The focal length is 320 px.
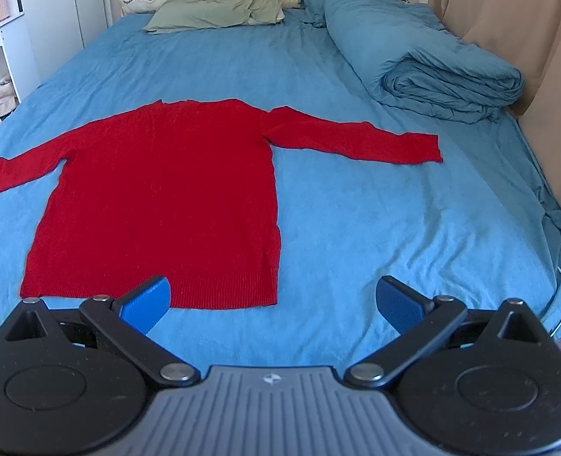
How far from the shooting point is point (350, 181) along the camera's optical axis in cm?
66.8

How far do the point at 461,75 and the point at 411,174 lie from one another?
1.266ft

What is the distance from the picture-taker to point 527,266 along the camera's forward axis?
50.8cm

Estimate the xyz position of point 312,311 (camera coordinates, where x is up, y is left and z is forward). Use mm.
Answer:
(-124, -48, 470)

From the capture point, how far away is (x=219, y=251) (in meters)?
0.534

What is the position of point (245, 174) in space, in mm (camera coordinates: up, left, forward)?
(111, 73, 664)

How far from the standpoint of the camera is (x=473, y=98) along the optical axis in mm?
771

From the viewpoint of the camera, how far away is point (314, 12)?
1.381m

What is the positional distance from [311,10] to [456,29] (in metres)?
0.759

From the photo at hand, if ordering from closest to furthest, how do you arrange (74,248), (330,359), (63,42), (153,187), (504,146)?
(330,359)
(74,248)
(153,187)
(504,146)
(63,42)

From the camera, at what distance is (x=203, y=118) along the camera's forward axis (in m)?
0.800

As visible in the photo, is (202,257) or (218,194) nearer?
(202,257)

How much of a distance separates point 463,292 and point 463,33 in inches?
44.60

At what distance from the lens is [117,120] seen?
2.591 ft

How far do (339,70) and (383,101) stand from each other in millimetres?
360

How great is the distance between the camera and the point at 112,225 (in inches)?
21.99

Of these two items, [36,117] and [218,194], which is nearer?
[218,194]

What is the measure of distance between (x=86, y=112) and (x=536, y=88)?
1418 millimetres

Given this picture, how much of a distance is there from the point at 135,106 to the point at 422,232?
0.860m

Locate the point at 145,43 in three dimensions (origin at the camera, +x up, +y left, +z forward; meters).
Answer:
(0.877, 0.647, 1.270)

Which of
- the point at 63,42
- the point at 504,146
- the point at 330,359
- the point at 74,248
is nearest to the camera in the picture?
the point at 330,359

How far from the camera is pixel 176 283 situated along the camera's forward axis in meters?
0.490

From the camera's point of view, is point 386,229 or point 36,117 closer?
point 386,229
